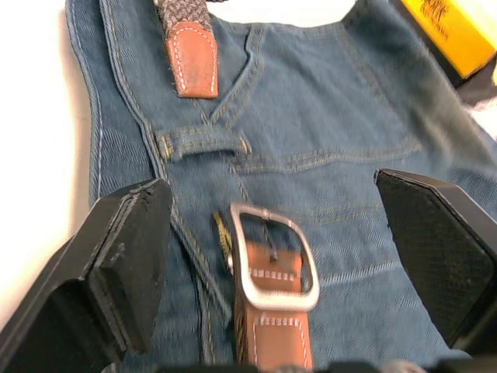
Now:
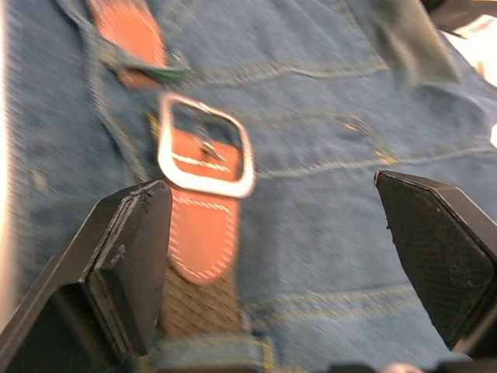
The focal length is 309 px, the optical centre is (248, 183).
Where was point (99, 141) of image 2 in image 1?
[170, 252]
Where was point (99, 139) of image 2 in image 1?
[171, 250]
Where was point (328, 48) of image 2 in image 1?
[368, 133]
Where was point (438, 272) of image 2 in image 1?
on the gripper
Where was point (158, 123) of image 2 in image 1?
[226, 230]
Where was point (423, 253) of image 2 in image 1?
on the gripper
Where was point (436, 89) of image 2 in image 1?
[471, 172]
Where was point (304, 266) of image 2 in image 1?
out of view
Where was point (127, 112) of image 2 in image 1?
[195, 217]
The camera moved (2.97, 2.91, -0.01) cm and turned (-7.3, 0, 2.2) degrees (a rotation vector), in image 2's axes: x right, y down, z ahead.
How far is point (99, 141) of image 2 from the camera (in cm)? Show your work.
Match in image 1: (170, 252)
Lens distortion: small
Corrected for the turn = (170, 252) rotated by (7.3, 0, -2.2) degrees = (173, 214)
Parallax in x = 173 - 99 = 74 px
Pixels from centre = 173 - 248 = -75 px
Depth = (focal length · move right - pixels from centre · move ahead) / parallax = (309 · 2.97 - (-75) · (-0.01)) / 74 = (917.73 - 0.75) / 74 = 916.98 / 74 = 12.4 cm
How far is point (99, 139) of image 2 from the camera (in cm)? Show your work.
Match in image 1: (171, 250)
Lens distortion: small
Corrected for the turn = (171, 250) rotated by (7.3, 0, -2.2) degrees = (174, 213)
Parallax in x = 174 - 99 = 75 px
Pixels from centre = 174 - 248 = -74 px
Depth = (focal length · move right - pixels from centre · move ahead) / parallax = (309 · 2.97 - (-74) · (-0.01)) / 75 = (917.73 - 0.74) / 75 = 916.99 / 75 = 12.2 cm
